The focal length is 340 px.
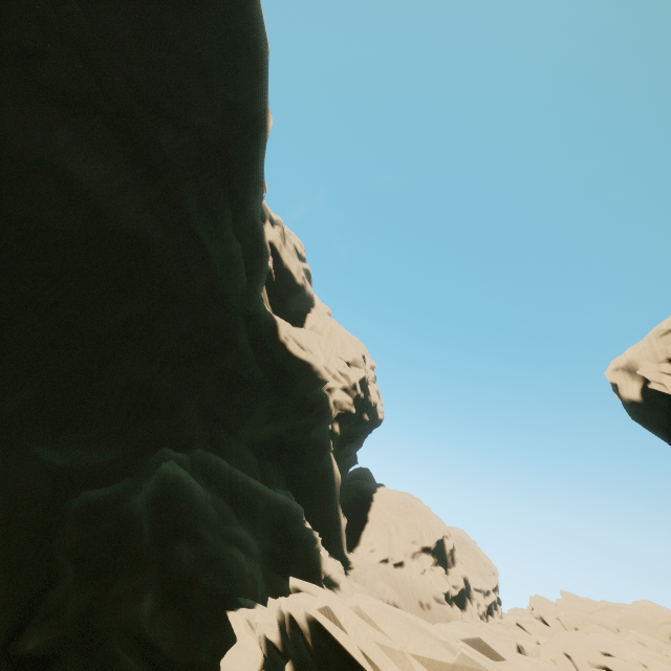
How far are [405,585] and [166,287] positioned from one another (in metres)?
33.2

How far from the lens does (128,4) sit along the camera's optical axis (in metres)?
14.0

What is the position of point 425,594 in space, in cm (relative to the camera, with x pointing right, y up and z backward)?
(884, -2560, -3309)

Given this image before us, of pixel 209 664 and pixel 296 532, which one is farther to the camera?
pixel 296 532

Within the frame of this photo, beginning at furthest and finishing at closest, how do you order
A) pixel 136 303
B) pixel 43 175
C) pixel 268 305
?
pixel 268 305 > pixel 136 303 > pixel 43 175

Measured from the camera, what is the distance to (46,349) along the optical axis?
1256 centimetres

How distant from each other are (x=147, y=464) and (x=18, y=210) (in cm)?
1170

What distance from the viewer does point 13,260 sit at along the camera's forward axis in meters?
12.1

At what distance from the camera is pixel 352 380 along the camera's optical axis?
46.1 metres

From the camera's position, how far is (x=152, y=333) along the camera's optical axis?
17.0 m

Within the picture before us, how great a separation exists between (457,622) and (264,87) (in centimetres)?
3477

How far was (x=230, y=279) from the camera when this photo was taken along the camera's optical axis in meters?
21.0

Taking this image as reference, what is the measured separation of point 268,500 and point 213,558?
26.8 feet

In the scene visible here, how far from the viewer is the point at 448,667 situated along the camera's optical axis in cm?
441

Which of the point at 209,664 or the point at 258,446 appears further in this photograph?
the point at 258,446

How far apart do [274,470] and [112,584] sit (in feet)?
54.3

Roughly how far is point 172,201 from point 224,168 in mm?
3941

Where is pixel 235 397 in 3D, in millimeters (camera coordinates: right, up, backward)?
(-6962, -4338, -23328)

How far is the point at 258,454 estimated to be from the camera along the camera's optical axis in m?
27.4

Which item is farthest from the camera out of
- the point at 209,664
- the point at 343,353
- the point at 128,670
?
the point at 343,353

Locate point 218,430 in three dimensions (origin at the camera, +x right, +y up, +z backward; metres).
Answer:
(-7.51, -6.10, -21.56)

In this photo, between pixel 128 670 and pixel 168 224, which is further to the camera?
pixel 168 224

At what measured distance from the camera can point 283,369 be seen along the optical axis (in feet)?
95.5
